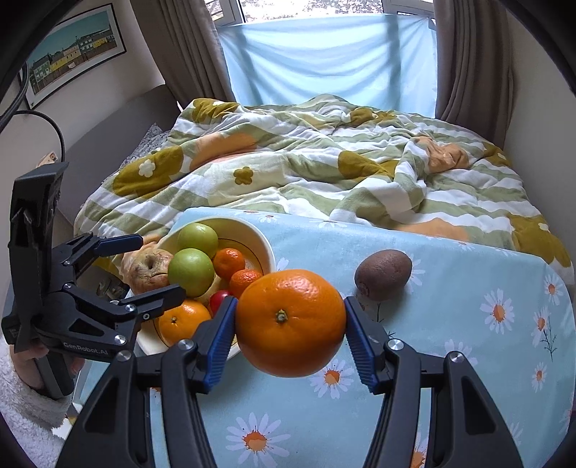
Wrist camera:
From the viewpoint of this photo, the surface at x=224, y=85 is 110.1 cm away.
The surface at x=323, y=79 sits 106.6 cm from the camera.
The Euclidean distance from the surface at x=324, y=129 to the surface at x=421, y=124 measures 47.5 cm.
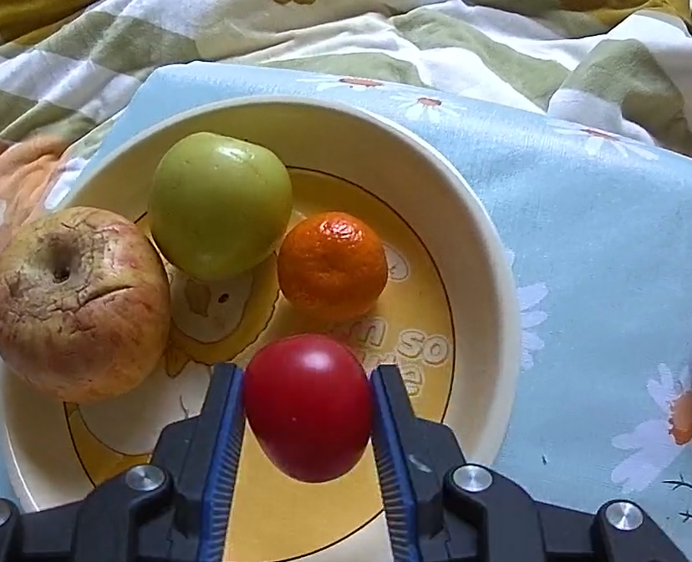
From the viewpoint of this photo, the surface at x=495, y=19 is 49.5 cm away.
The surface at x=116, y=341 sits 15.1 cm from the camera.
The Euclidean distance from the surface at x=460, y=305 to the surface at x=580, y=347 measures 5.1 cm.
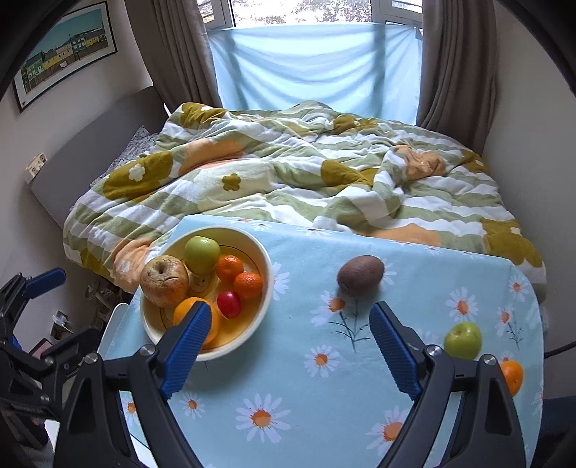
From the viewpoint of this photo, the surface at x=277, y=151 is 81.2 cm away.
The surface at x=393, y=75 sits 92.9 cm from the camera.
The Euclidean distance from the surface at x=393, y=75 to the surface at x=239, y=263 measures 142.6 cm.
